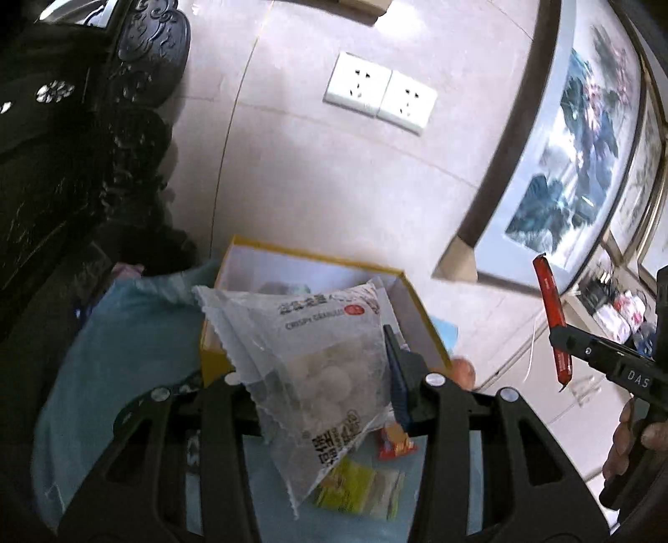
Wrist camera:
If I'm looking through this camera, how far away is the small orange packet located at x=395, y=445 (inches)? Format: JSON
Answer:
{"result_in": 11.1}
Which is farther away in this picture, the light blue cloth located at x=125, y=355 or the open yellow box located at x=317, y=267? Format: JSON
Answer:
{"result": "open yellow box"}
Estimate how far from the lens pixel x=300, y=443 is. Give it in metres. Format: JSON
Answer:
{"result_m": 0.069}
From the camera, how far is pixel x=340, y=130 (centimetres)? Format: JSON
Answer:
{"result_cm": 35.8}
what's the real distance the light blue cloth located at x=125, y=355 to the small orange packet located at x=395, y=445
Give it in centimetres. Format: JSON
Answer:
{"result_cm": 40.1}
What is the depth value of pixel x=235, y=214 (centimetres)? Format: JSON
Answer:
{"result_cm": 41.7}
